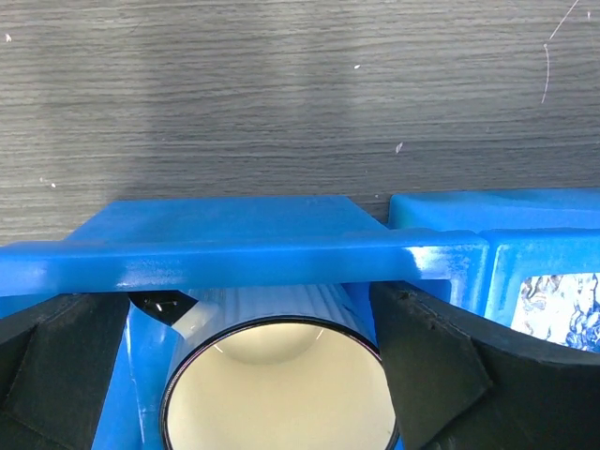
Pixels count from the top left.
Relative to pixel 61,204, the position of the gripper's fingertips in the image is lower.
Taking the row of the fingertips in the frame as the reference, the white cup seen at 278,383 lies below it.
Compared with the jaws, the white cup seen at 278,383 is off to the right.
